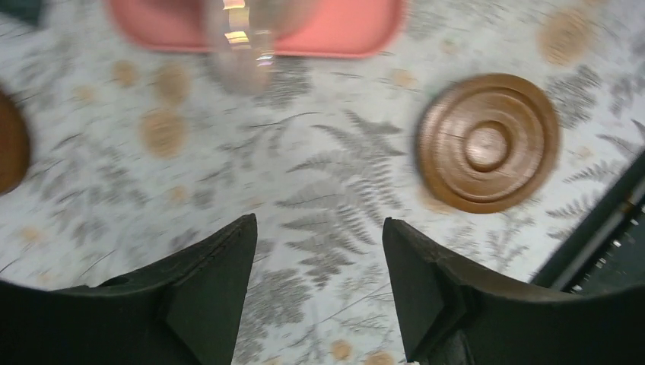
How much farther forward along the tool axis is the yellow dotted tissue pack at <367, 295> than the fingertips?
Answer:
I can't find the yellow dotted tissue pack in this picture.
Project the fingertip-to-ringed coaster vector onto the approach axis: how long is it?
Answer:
4.5 inches.
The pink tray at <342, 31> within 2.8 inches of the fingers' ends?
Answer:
Nope.
